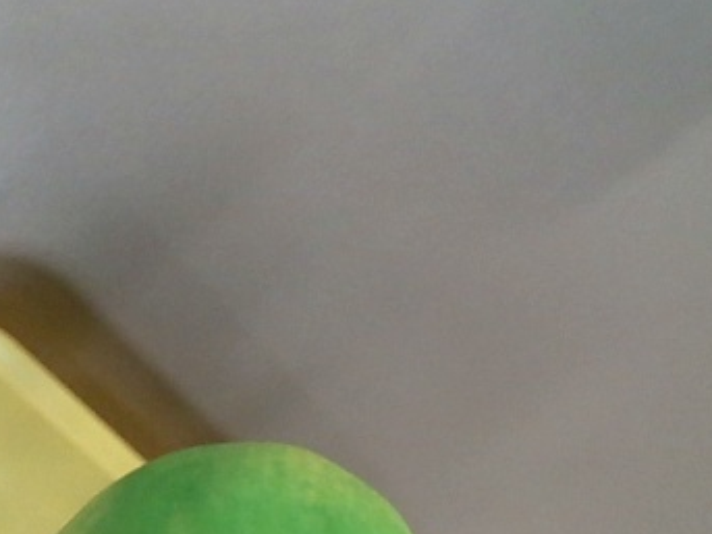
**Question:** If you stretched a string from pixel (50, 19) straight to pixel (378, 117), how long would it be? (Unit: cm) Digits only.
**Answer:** 11.4

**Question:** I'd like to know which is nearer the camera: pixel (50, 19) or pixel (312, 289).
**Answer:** pixel (50, 19)

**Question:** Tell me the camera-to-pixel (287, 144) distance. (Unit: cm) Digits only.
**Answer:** 28.5

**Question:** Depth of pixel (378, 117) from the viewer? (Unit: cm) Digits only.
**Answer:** 28.5

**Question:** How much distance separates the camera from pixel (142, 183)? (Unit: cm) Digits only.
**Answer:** 28.4

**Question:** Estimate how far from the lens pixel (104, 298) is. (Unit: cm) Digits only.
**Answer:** 29.9

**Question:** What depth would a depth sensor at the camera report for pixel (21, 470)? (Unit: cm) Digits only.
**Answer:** 32.0

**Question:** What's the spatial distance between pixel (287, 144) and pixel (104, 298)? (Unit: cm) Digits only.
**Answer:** 9.1

